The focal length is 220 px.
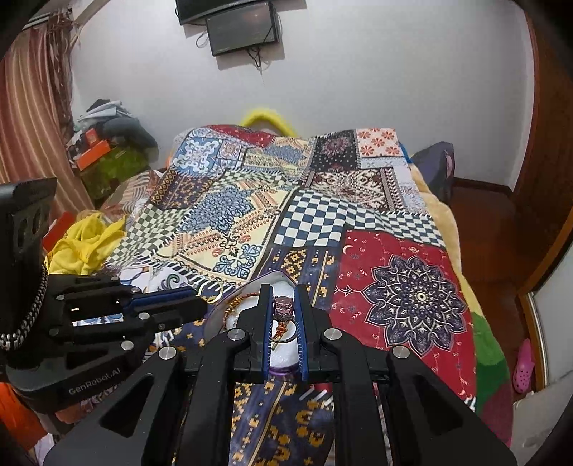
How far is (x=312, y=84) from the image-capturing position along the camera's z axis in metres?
1.043

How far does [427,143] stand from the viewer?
1.111m

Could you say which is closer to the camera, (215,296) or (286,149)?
(215,296)

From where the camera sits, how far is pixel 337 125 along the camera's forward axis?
3.909 feet

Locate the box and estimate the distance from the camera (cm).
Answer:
(247,288), 20.6 cm

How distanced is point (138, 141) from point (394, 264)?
1.797 meters

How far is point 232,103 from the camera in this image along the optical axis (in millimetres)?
1197

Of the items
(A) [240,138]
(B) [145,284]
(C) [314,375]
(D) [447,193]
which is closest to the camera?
(C) [314,375]

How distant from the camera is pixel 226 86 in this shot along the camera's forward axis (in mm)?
1120

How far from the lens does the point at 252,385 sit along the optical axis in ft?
0.509

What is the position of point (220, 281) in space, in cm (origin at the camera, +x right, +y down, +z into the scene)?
(-7.0, 5.4, 25.6)

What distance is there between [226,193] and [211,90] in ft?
3.933

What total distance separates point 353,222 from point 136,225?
18.83 inches

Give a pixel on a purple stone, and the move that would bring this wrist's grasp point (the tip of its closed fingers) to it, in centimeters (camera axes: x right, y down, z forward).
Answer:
(283, 307), offset (0.1, 0.4, -0.7)

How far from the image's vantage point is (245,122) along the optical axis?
125.8 cm

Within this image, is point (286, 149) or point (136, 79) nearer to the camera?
point (286, 149)

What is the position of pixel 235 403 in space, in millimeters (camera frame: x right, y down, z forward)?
(-36, 138, 143)

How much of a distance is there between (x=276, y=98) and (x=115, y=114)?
3.987ft

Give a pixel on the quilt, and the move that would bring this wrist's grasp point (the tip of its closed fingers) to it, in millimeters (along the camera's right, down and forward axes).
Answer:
(411, 298), offset (126, 22, 50)

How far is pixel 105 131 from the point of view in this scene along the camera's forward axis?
3.483 ft

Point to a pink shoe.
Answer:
(523,366)
